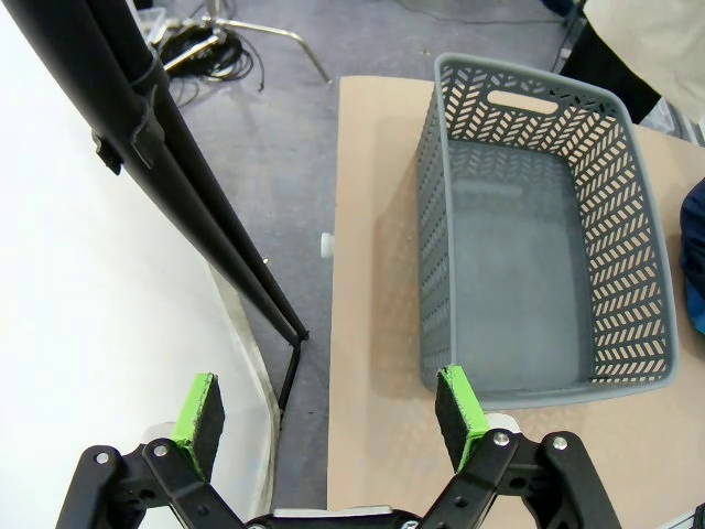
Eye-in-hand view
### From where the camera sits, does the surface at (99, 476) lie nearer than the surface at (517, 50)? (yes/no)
Yes.

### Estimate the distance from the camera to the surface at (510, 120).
Around 40.4 cm.

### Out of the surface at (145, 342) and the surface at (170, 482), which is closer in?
The surface at (170, 482).

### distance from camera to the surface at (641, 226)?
Around 31.8 cm.

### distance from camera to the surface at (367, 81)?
Around 46.9 cm.

